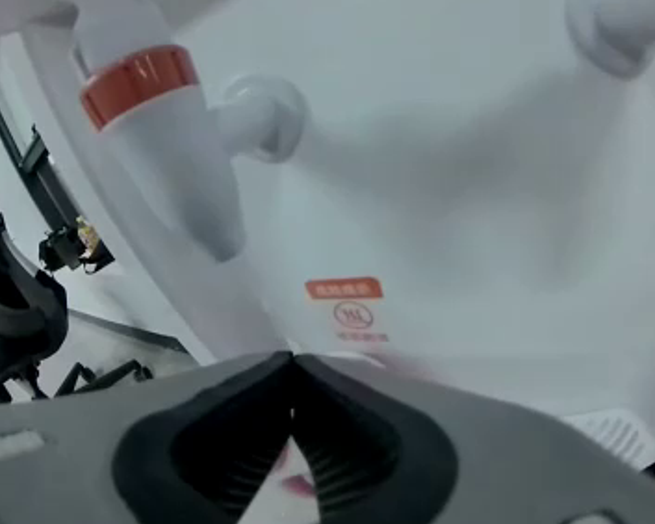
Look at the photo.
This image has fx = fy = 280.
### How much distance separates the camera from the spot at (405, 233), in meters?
~0.098 meters

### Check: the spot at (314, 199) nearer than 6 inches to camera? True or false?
True

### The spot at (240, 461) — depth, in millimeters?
~76 millimeters

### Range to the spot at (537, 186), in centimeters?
~7.5 centimeters

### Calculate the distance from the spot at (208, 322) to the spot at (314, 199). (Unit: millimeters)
~87 millimeters

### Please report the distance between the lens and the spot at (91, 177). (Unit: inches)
~3.4 inches

